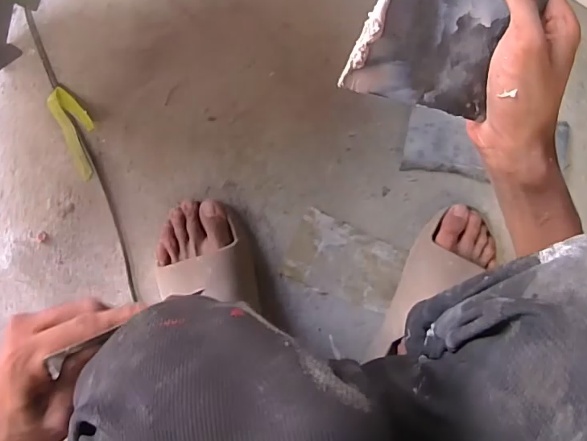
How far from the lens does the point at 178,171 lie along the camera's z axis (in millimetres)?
599

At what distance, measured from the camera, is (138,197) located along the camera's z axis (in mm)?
606

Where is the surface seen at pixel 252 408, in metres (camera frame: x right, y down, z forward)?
(-0.013, 0.061, 0.153)

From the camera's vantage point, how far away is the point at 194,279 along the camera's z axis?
22.12 inches

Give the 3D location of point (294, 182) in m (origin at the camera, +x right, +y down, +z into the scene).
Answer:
(0.002, -0.046, 0.605)

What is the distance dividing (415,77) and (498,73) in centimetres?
4.8

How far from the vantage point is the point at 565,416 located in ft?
0.533

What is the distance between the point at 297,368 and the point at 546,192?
203 mm

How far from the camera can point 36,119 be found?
575 mm

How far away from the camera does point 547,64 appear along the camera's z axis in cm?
23.7

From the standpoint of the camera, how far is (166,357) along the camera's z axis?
0.554ft

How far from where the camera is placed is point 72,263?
627mm

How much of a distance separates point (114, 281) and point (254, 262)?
0.189m

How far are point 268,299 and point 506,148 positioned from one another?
42.5cm

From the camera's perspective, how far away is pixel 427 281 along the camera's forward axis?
57.7 cm

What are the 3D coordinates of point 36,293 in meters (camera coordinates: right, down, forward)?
(-0.363, 0.114, 0.638)
